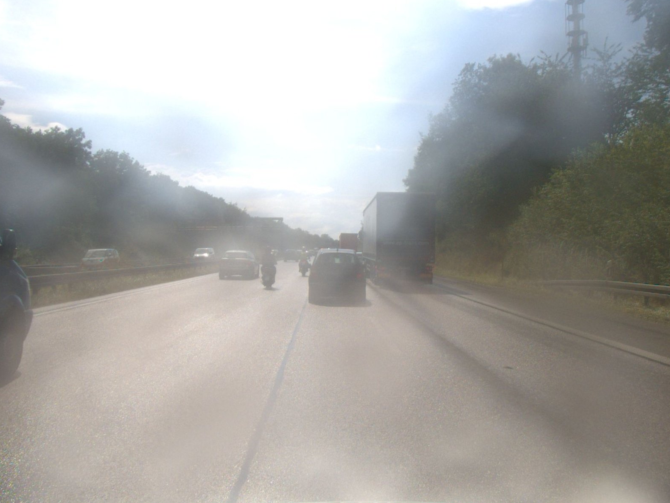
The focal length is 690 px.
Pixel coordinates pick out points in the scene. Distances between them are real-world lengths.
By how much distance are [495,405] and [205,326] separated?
8.08 metres

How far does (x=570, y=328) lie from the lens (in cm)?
1394

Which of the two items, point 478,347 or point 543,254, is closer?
point 478,347

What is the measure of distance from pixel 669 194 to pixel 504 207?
3576 centimetres

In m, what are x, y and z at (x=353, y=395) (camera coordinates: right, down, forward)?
(0.20, 1.47, 7.32)

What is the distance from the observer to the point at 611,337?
41.4ft

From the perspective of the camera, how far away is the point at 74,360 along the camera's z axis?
961 centimetres

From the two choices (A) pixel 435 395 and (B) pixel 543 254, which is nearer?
(A) pixel 435 395

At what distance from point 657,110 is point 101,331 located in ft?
136

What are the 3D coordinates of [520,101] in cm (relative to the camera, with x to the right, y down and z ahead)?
(1312, -1006, 4820)

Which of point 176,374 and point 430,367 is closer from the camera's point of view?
point 176,374

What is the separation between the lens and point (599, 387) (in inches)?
309

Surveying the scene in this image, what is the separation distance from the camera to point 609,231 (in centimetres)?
2699

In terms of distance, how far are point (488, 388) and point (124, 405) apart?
3.95m

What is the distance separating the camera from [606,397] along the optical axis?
7277 mm

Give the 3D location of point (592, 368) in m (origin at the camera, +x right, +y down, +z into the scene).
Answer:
(3.43, 1.49, 9.12)

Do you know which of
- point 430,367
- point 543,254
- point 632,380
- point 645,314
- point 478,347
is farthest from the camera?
point 543,254

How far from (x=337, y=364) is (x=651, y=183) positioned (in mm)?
20300

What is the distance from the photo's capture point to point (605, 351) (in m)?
10.8

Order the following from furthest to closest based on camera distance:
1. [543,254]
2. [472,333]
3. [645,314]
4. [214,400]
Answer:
[543,254], [645,314], [472,333], [214,400]

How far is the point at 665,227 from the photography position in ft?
75.1

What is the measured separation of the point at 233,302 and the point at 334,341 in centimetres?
885

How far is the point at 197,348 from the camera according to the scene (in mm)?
10898
